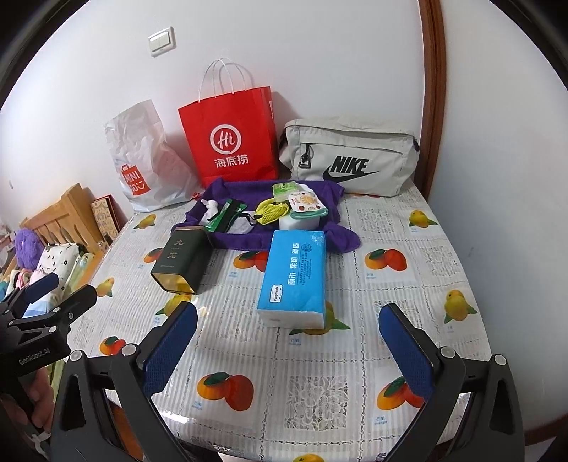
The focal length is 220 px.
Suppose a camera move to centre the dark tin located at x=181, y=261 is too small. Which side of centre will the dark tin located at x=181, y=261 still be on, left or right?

left

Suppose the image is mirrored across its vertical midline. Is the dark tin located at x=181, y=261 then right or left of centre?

right

